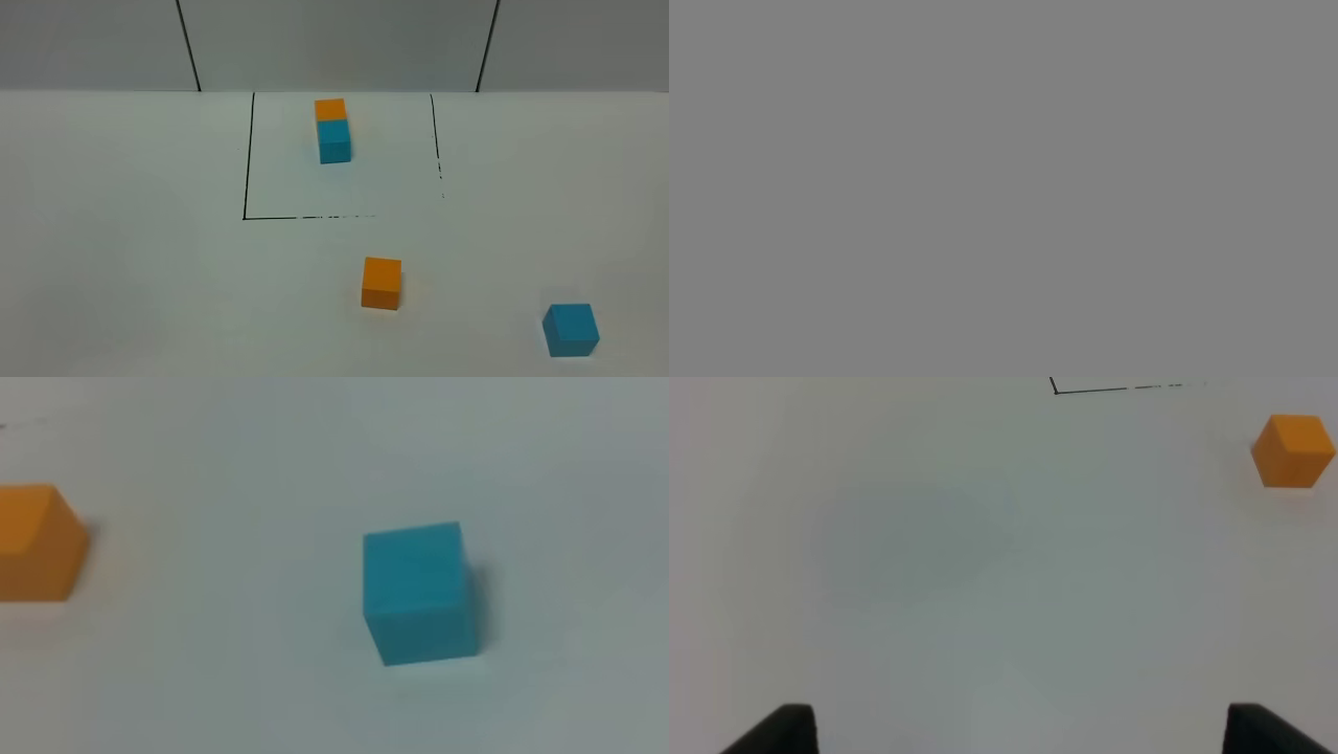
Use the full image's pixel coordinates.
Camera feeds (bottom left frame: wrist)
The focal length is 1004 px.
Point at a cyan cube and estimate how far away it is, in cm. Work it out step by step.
Pixel: (417, 596)
Opposite edges: (410, 529), (427, 660)
Span in the image = √((427 − 410)² + (660 − 529)²) = 132 px
Real span ≈ 5.4 cm
Depth = focal length × real span / span in the image = 1004 × 5.4 / 132 = 41.1 cm
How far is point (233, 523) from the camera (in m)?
0.48
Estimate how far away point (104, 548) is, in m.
0.49
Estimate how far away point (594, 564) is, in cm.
43.1
